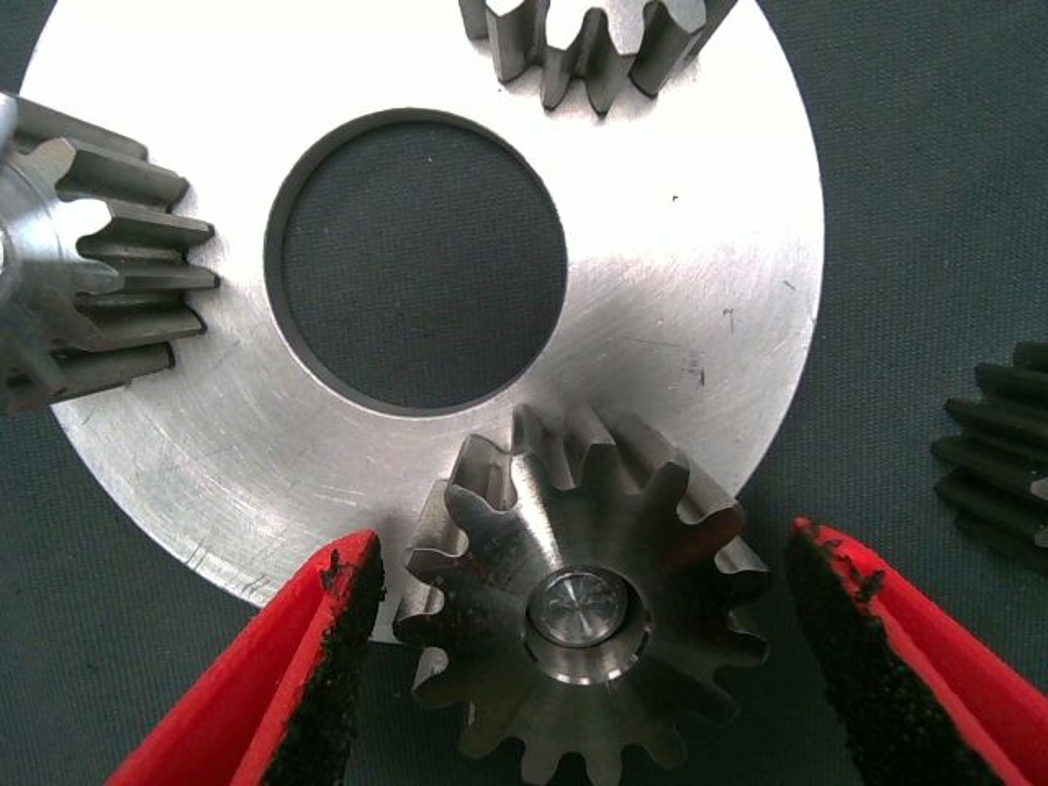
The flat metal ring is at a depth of 4.2 in.
